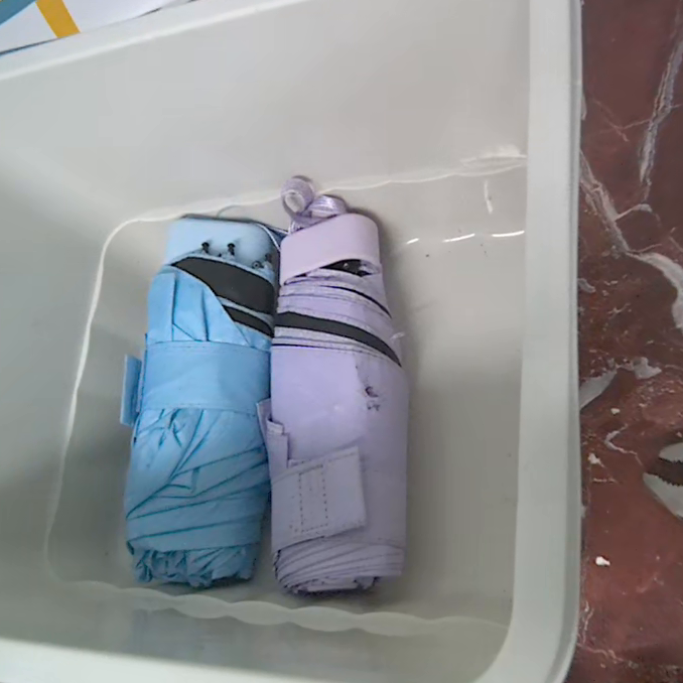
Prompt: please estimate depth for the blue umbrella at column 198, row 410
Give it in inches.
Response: 12.4 inches

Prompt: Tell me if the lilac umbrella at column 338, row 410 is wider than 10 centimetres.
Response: nope

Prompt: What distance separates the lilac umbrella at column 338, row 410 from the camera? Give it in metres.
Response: 0.295 metres

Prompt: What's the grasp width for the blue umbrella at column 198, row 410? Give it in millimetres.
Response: 64 millimetres

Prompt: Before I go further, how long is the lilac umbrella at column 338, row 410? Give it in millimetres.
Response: 171 millimetres

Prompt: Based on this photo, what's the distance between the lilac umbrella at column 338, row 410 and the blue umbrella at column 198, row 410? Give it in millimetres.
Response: 71 millimetres

